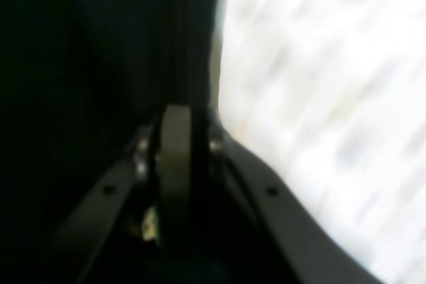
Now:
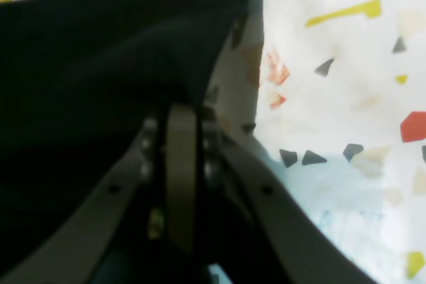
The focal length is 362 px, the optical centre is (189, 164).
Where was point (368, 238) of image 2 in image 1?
[313, 79]
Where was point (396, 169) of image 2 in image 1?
[346, 11]
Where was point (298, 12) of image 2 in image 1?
out of view
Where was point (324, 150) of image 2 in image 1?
out of view
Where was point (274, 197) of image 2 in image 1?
on the gripper
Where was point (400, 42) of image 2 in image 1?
out of view
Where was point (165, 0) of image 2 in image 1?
out of view
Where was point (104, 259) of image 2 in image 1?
on the gripper
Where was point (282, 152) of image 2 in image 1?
out of view
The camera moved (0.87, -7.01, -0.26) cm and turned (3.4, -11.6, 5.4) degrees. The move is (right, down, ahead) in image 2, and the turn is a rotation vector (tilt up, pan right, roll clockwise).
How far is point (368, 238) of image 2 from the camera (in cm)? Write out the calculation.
In image 1: (313, 79)
Lens distortion: small
With the camera's turn undone = (313, 79) rotated by (-3.4, 11.6, -5.4) degrees = (391, 79)
Parallax in y = 79 − 238 = -159 px
Pixels from centre = 79 − 164 = -85 px
Depth = (focal length × move down − pixels from centre × move ahead) / parallax = (362 × (-7.01) − (-85) × (-0.26)) / (-159) = (-2537.62 − 22.1) / (-159) = -2559.72 / (-159) = 16.1 cm
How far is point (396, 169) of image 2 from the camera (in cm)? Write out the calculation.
In image 1: (346, 11)
Lens distortion: small
With the camera's turn undone = (346, 11) rotated by (-3.4, 11.6, -5.4) degrees = (421, 1)
Parallax in y = 1 − 169 = -168 px
Pixels from centre = 1 − 164 = -163 px
Depth = (focal length × move down − pixels from centre × move ahead) / parallax = (362 × (-7.01) − (-163) × (-0.26)) / (-168) = (-2537.62 − 42.38) / (-168) = -2580 / (-168) = 15.4 cm
